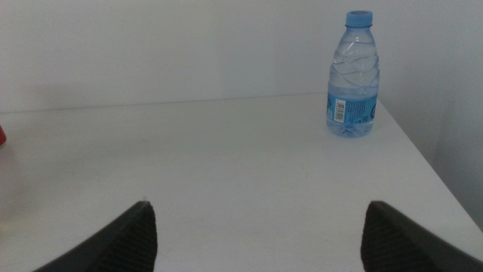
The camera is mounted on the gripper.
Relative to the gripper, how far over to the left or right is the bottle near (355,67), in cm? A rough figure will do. 14 centimeters to the right
